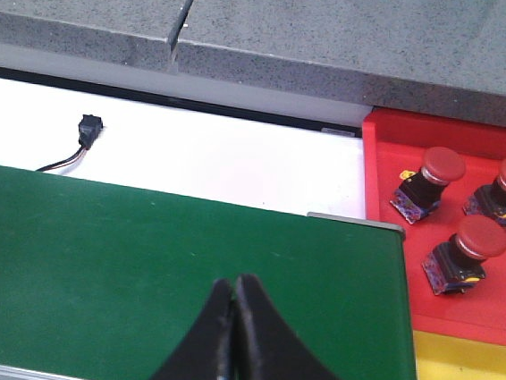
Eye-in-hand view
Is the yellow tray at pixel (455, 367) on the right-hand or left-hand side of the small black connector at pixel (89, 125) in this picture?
right
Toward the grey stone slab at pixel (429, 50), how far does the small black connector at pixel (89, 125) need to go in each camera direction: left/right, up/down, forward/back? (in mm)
right: 360 millimetres, up: 77 millimetres, back: 11 millimetres
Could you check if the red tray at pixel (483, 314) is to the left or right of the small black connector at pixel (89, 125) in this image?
right
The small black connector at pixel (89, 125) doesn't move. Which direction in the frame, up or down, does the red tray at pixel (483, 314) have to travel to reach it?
up
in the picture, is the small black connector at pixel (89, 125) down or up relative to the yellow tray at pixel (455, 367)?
up
